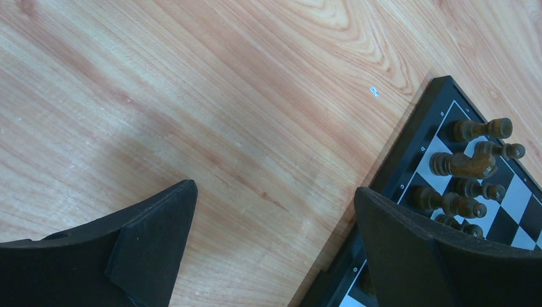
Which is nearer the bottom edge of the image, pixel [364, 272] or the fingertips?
Pixel [364, 272].
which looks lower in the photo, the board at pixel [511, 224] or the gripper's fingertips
The board at pixel [511, 224].
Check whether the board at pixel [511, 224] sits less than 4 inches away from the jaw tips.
No.
